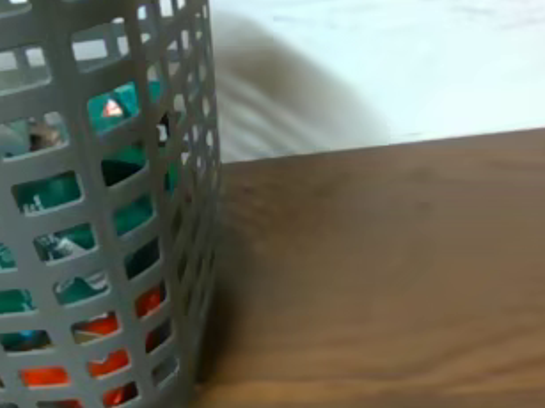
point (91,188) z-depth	8.4 in
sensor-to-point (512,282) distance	15.3 in
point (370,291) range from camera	15.8 in
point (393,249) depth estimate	17.5 in
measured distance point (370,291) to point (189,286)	5.9 in
